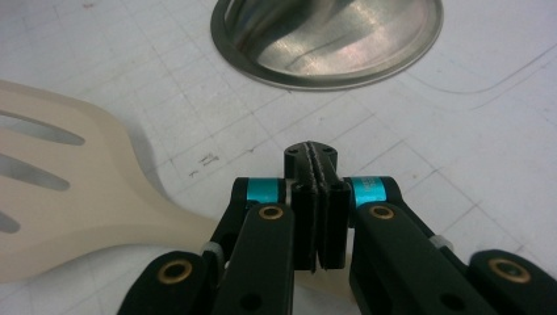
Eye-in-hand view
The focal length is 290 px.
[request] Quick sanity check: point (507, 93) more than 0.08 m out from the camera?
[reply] Yes
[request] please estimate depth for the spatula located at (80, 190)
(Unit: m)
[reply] 0.118
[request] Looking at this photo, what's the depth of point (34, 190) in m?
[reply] 0.114
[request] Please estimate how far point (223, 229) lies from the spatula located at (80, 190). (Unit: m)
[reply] 0.084
